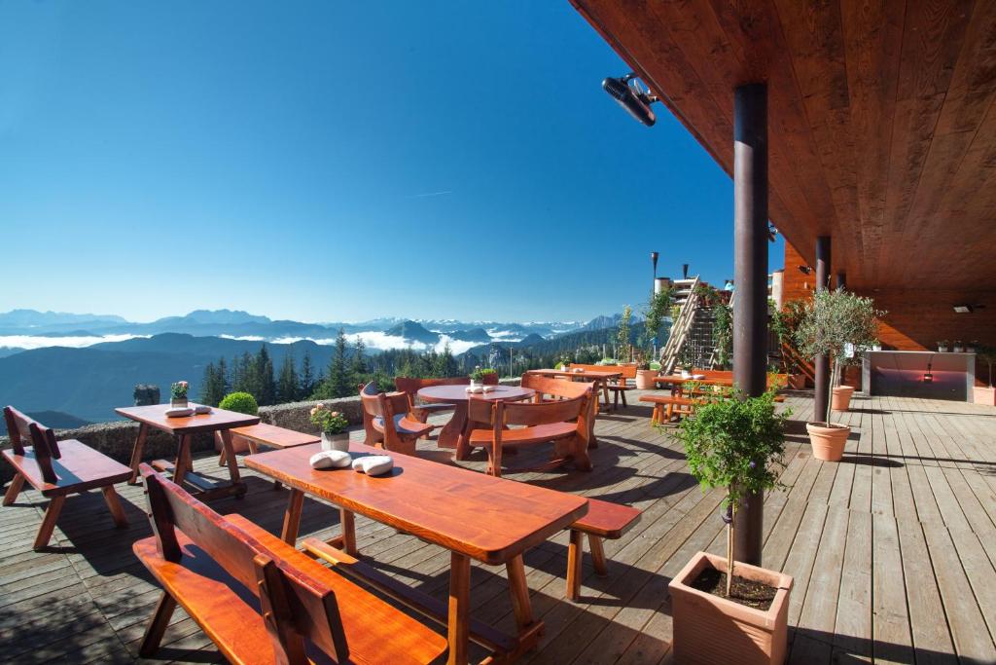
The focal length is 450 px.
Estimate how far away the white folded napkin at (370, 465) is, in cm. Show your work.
Opposite edges: (351, 465), (394, 465)
Real size ~ 19.2 cm
Size in the image = 394 - 351 = 43 px
Depth = focal length * real size / size in the image = 450 * 19.2 / 43 = 200.9 cm
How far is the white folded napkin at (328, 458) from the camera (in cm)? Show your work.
Opposite edges: (309, 461), (352, 458)
Real size ~ 20.5 cm
Size in the image = sqrt((352 - 309)**2 + (461 - 458)**2) = 43 px
Depth = focal length * real size / size in the image = 450 * 20.5 / 43 = 214.5 cm
